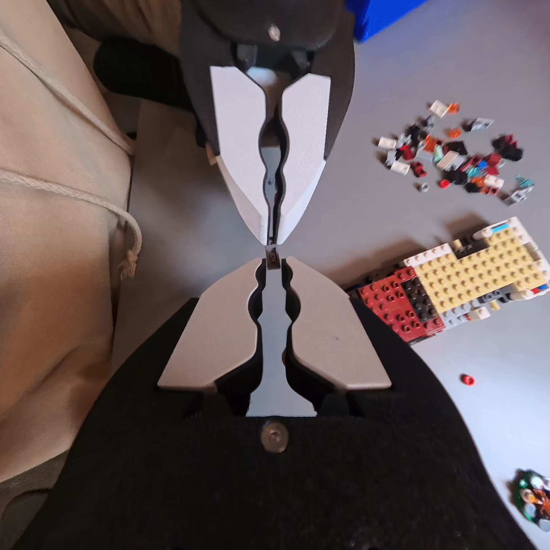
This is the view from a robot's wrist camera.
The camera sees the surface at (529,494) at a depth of 16.0 cm.
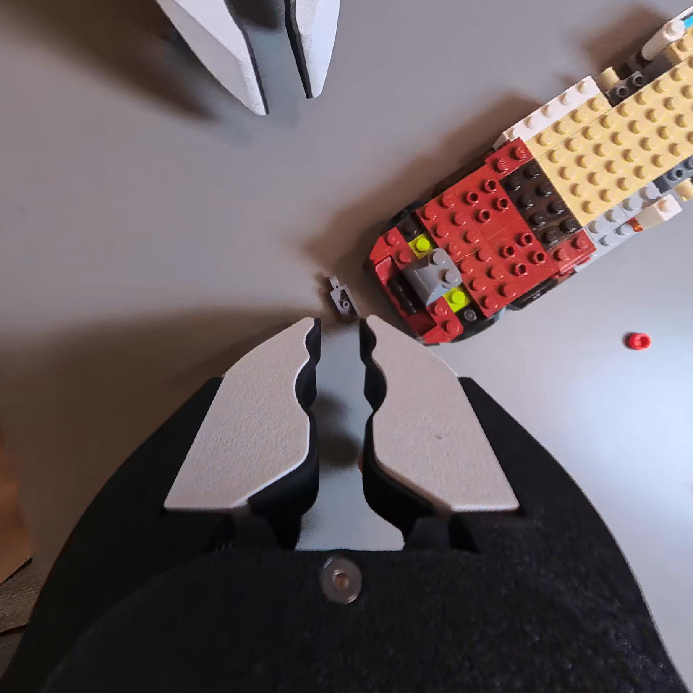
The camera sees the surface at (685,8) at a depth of 15.2 cm.
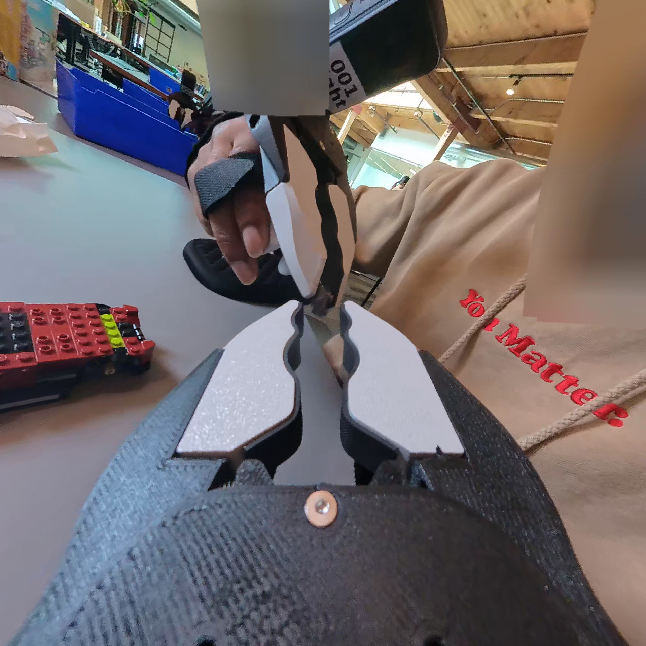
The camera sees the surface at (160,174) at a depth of 66.2 cm.
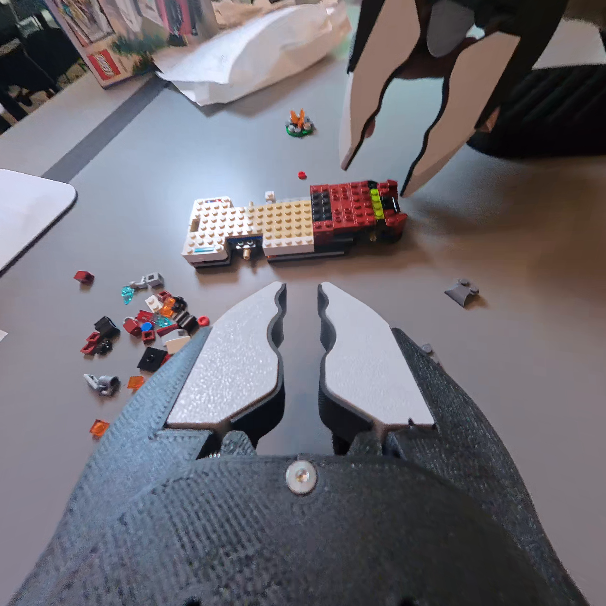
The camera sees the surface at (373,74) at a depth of 15.7 cm.
